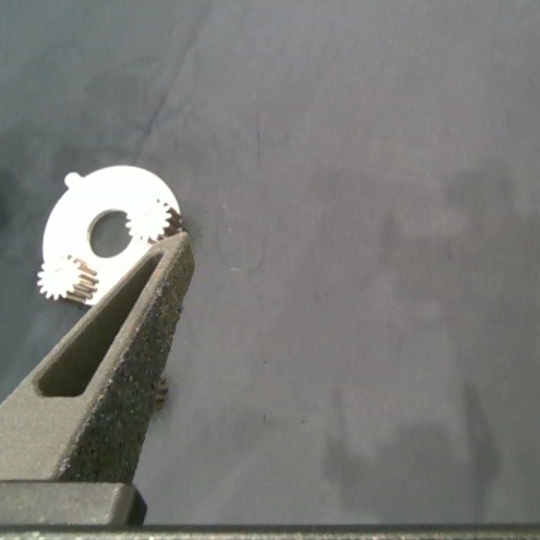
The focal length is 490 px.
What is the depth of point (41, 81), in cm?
53.1
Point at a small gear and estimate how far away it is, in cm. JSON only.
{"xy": [66, 276], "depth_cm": 42.3}
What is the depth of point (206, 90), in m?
0.494
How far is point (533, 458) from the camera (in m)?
0.365
